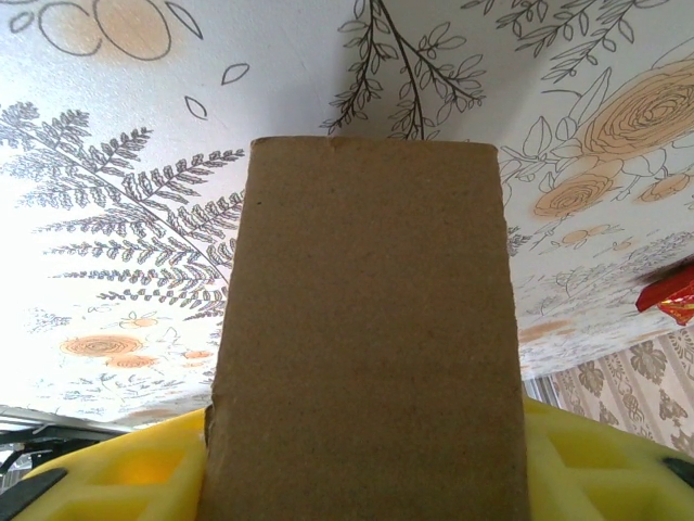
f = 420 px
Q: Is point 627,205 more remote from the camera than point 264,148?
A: yes
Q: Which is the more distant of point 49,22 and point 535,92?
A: point 535,92
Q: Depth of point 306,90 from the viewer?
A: 89 mm
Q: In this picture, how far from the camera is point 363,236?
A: 76 mm
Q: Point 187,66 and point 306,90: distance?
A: 24 mm
